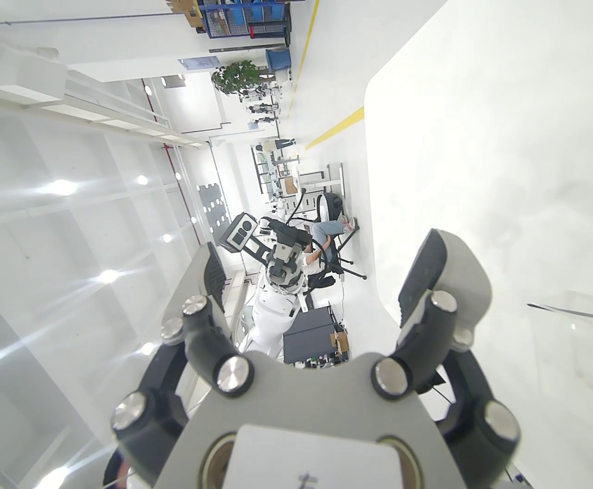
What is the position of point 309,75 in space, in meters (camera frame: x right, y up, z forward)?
(-0.084, 2.542, 3.408)

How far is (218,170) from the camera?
21.978 ft

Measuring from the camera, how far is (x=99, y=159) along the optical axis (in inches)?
160.14

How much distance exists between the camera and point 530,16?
17.1 cm

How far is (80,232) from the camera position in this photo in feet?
11.466

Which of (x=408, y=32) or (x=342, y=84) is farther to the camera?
(x=342, y=84)

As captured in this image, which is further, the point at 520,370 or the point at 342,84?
the point at 342,84

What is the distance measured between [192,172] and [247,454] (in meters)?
7.907

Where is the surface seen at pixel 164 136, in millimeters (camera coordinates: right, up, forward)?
(-3968, 2443, 5454)

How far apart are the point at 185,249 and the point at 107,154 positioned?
105.93 inches

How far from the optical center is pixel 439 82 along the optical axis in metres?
0.277

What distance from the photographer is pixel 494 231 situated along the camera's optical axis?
245mm

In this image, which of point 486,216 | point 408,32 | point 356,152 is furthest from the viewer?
point 356,152

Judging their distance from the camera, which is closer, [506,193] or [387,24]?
[506,193]

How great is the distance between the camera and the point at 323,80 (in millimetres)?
2796

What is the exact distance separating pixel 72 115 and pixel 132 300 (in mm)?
3521

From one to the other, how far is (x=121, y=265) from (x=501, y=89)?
5.532 m

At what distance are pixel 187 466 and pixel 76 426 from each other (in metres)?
5.213

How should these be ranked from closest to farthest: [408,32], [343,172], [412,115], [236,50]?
[412,115] → [408,32] → [343,172] → [236,50]

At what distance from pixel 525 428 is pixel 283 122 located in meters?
7.238

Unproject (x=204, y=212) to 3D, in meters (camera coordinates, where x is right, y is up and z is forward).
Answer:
(-3.625, 0.539, 6.763)

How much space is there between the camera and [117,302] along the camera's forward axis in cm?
381.7

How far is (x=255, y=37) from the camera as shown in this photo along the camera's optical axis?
400.8cm
